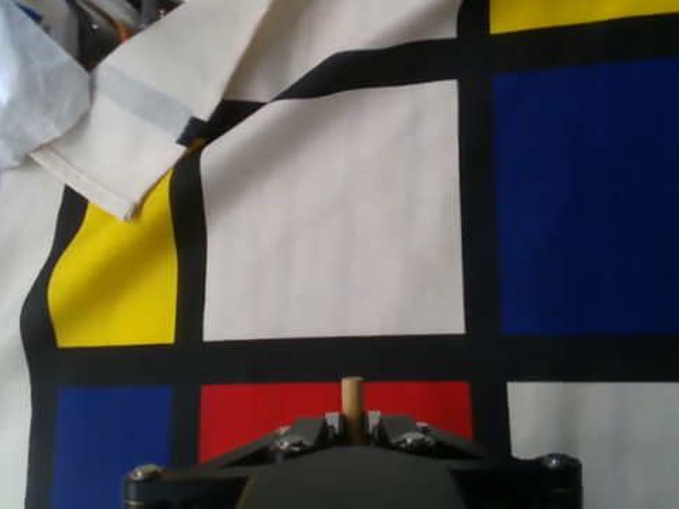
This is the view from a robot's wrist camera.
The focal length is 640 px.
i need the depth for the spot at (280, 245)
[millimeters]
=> 402mm
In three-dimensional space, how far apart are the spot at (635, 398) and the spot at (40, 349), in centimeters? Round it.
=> 36cm
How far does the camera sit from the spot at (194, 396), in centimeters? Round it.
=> 40cm
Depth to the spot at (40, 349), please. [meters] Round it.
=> 0.43m
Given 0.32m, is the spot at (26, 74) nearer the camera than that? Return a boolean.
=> false
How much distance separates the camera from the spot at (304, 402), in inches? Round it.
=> 15in
